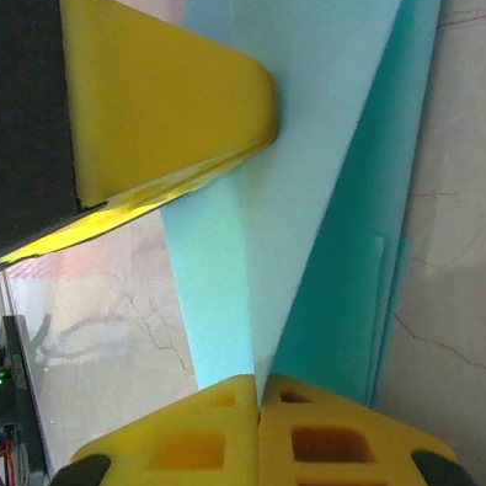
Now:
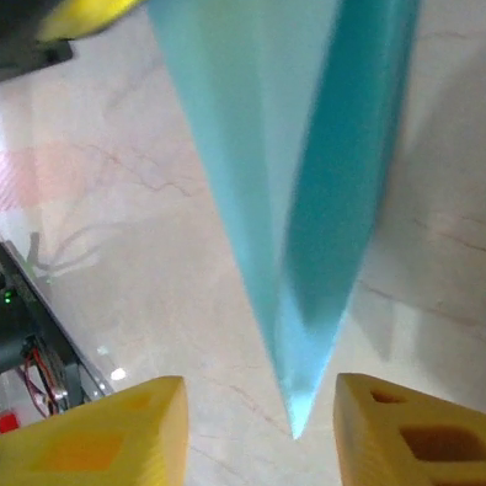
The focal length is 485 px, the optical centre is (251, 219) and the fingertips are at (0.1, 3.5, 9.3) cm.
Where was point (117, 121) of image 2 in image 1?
[141, 267]
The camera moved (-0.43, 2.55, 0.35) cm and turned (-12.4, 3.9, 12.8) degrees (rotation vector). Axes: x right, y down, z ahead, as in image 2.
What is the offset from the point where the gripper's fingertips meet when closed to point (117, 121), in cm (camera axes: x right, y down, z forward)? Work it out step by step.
In image 1: (141, 267)
Lens distortion: small
With the camera's turn undone = (141, 267) rotated by (12.4, -3.9, -12.8) degrees = (108, 190)
Parallax in y = 190 - 121 = 69 px
Pixels from centre = 190 - 219 = -29 px
Depth = (focal length × move down - pixels from centre × move ahead) / parallax = (485 × 2.55 - (-29) × 0.35) / 69 = (1236.75 - (-10.15)) / 69 = 1246.9 / 69 = 18.1 cm
Right of the camera = (x - centre x) × depth / focal length = (117 - 251) × 18.1 / 485 = -5.0 cm
Down from the camera = (y - centre y) × depth / focal length = (121 - 219) × 18.1 / 485 = -3.7 cm
Offset = (right, down, depth) - fingertips = (-5.0, -3.7, 18.1) - (0.1, 3.5, 9.3) = (-5.1, -7.2, 8.8) cm
Between the fingers? no
